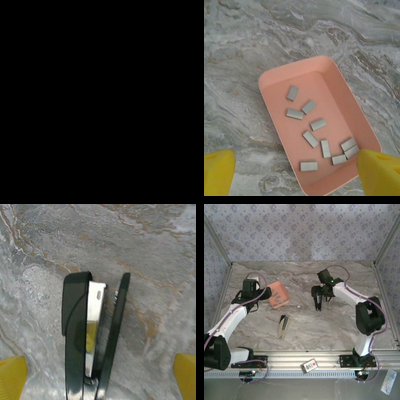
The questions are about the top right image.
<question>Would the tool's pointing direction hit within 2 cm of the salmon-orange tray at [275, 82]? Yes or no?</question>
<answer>no</answer>
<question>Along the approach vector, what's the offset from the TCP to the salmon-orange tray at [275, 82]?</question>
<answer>18.7 cm</answer>
